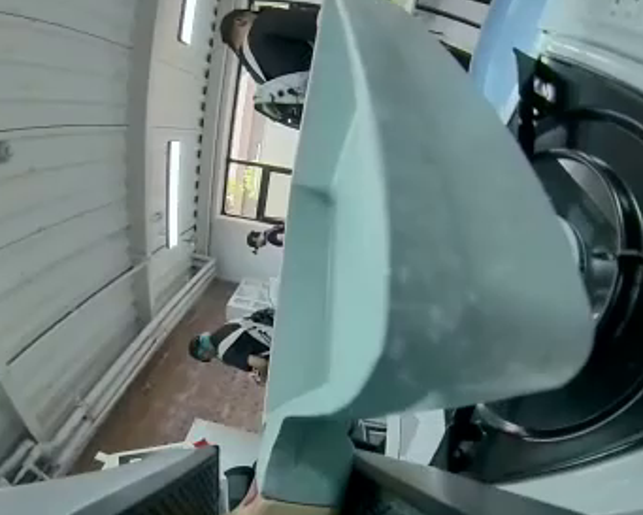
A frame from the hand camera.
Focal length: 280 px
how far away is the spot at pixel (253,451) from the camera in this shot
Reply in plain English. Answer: 5.3 feet or so.
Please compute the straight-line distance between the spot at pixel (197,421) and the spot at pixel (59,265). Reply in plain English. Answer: ~5.5 feet
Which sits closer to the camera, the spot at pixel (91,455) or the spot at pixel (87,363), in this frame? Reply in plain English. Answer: The closer one is the spot at pixel (91,455).
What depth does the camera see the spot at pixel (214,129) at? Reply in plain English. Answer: About 13.1 feet from the camera.
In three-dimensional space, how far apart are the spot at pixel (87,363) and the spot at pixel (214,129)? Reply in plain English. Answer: About 11.6 feet, straight-line.
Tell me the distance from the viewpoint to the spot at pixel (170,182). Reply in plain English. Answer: Depth: 9.1 feet.
